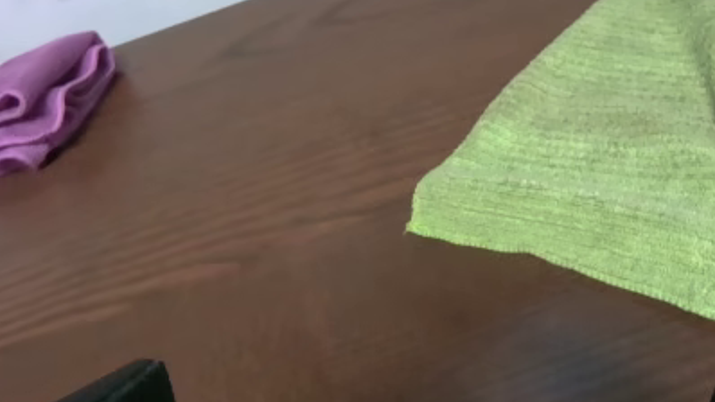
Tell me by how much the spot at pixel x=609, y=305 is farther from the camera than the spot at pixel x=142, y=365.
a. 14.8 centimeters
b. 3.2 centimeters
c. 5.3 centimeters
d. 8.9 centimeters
a. 14.8 centimeters

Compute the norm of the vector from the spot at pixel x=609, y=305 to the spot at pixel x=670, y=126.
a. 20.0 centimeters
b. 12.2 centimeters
b. 12.2 centimeters

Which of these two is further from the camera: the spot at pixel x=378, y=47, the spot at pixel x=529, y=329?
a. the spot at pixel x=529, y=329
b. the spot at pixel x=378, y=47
b. the spot at pixel x=378, y=47

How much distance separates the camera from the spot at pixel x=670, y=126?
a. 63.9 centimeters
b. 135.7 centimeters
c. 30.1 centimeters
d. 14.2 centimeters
c. 30.1 centimeters

